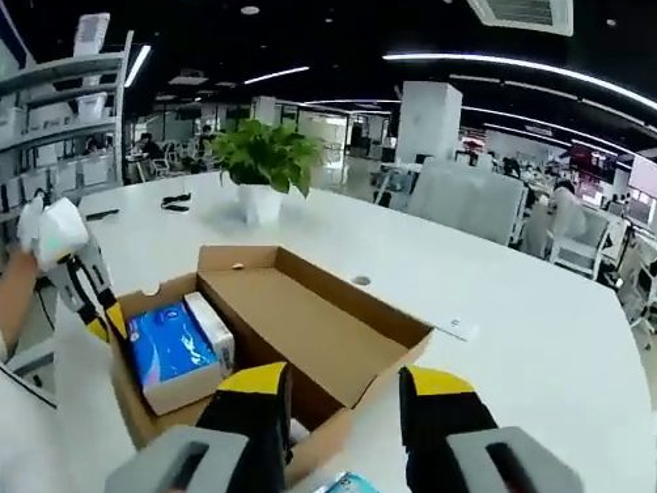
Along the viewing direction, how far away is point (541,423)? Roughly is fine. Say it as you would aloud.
two hundred twenty-six millimetres
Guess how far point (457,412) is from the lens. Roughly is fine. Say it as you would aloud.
sixty-five millimetres
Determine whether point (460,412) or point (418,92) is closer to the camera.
point (460,412)
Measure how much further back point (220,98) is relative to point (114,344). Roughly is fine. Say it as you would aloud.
four thousand six hundred two millimetres
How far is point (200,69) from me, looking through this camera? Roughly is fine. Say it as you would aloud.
four thousand sixty-seven millimetres
